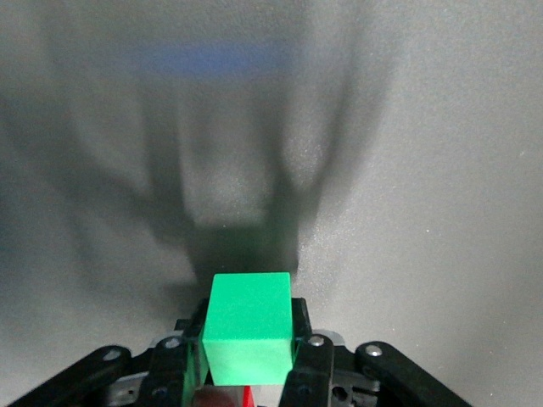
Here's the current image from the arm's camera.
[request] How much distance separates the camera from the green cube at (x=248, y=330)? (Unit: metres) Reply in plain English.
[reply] The distance between the lens and the green cube at (x=248, y=330) is 0.126 m.
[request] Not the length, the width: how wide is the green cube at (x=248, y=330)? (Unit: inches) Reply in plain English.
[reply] The green cube at (x=248, y=330) is roughly 1.3 in across.
